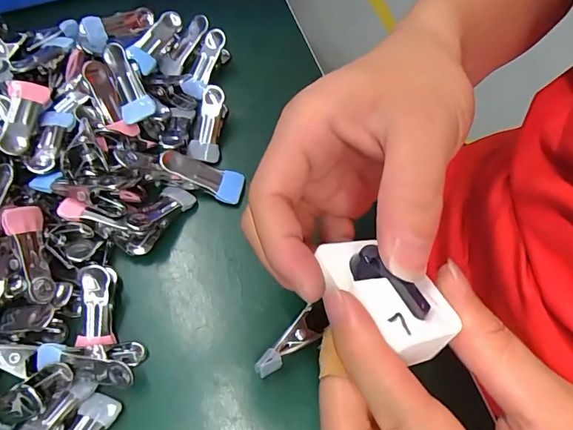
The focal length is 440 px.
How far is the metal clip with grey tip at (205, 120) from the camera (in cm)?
30.4
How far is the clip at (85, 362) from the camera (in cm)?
23.1
